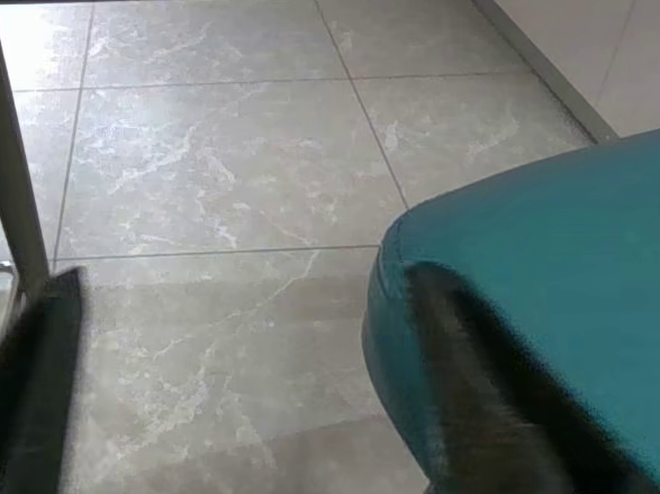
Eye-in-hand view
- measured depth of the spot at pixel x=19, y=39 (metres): 1.71
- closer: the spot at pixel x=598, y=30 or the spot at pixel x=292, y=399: spot at pixel x=292, y=399
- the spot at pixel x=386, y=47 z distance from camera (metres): 1.77
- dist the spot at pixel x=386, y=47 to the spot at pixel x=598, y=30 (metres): 0.52
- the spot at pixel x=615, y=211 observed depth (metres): 0.25
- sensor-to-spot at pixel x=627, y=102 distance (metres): 1.30
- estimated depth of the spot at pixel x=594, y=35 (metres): 1.40
